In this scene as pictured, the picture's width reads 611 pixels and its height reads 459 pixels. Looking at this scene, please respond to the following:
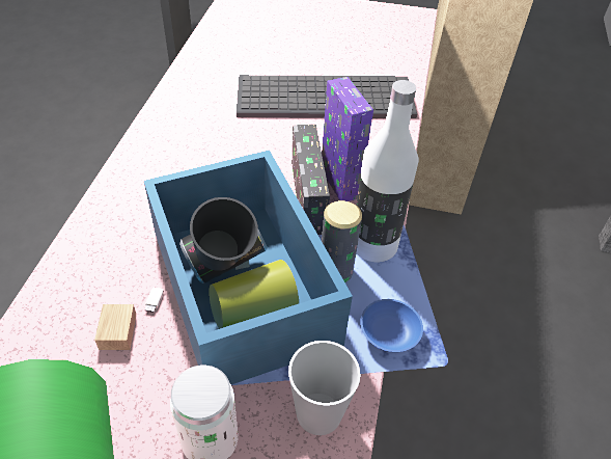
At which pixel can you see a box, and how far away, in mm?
(309, 173), 951 mm

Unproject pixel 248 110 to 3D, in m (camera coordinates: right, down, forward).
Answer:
(-0.113, -0.234, 1.179)

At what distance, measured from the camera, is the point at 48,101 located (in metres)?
2.316

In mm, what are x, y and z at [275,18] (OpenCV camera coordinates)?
(-73, -512, 1449)

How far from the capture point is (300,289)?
0.907 metres

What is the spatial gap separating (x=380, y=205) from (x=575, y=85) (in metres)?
2.009

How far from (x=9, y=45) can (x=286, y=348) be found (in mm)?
2392

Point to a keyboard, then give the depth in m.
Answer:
[307, 95], 1.216 m

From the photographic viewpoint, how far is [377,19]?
4.793ft

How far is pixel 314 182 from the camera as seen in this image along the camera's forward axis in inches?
36.97

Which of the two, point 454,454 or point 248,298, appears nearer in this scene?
point 248,298

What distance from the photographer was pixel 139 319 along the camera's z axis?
33.97 inches

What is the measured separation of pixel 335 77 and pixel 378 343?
63.3cm

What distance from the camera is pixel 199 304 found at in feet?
2.888

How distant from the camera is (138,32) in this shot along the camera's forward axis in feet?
8.777

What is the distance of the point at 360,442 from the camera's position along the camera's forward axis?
2.483 feet

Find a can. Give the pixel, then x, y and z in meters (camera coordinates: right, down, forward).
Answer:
[341,235], at (0.050, 0.008, 0.832)

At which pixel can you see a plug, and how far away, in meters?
(154, 299), 0.875 meters

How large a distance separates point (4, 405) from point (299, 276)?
1.949 ft

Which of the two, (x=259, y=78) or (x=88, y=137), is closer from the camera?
(x=259, y=78)
